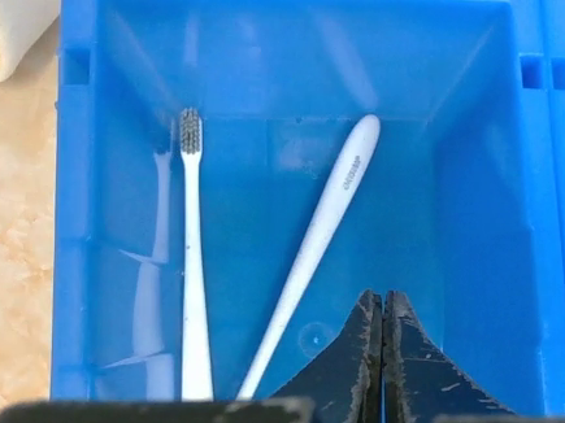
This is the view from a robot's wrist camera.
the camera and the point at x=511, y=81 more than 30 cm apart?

no

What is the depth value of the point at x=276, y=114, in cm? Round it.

Close to 28 cm.

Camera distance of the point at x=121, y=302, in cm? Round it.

About 20 cm from the camera.

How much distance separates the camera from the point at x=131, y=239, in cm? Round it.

Roughly 21 cm.

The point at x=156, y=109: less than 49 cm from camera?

yes

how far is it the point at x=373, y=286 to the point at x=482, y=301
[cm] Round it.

About 7 cm, straight-line.

